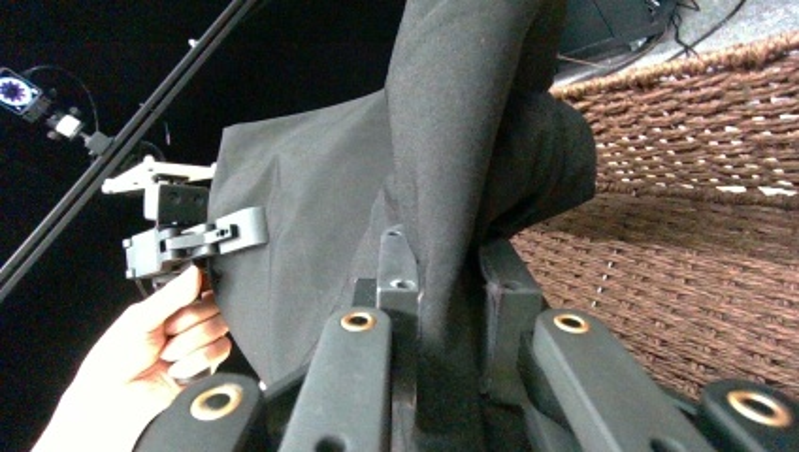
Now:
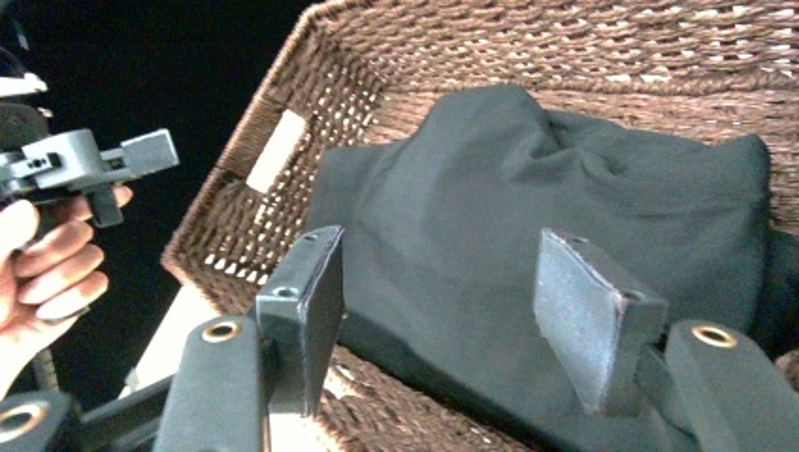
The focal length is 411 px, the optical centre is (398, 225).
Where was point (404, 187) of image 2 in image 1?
hidden
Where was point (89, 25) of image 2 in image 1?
[216, 123]
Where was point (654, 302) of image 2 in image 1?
on the gripper
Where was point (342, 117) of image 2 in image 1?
hidden
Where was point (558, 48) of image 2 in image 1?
[663, 159]
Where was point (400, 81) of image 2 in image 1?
hidden
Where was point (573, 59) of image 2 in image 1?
[680, 170]
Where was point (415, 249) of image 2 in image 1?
hidden
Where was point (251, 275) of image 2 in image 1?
hidden
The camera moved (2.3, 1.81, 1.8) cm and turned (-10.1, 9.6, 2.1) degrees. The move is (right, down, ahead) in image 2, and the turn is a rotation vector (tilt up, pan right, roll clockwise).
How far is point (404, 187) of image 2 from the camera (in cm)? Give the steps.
In image 1: hidden, so can't triangulate
Estimated depth ≈ 27.5 cm
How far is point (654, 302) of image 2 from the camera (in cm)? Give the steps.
In image 1: it moves with the camera, so can't triangulate
Estimated depth ≈ 6.8 cm
